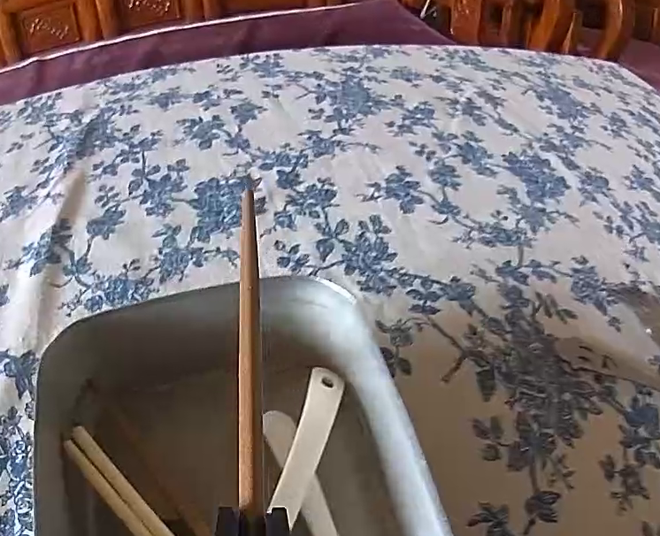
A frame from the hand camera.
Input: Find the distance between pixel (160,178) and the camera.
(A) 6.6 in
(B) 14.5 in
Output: B
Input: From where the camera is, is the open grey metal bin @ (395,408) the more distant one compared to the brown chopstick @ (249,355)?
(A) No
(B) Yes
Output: B
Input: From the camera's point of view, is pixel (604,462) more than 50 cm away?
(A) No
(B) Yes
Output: A
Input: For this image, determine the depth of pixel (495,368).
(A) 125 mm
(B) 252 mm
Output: B
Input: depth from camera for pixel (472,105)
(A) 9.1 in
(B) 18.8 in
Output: B
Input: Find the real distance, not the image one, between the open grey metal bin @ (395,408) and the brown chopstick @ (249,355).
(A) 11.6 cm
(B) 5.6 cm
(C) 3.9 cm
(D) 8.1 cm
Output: B
